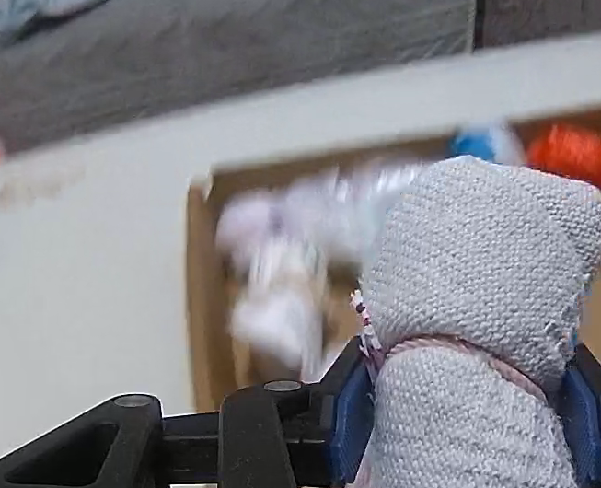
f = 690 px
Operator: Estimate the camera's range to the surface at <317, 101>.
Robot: About 57 cm
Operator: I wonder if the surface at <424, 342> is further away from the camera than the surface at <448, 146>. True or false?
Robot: False
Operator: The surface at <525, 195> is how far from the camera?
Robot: About 13 cm
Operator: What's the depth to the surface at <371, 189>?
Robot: About 39 cm
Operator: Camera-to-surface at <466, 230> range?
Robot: About 13 cm
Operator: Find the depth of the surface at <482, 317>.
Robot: About 12 cm
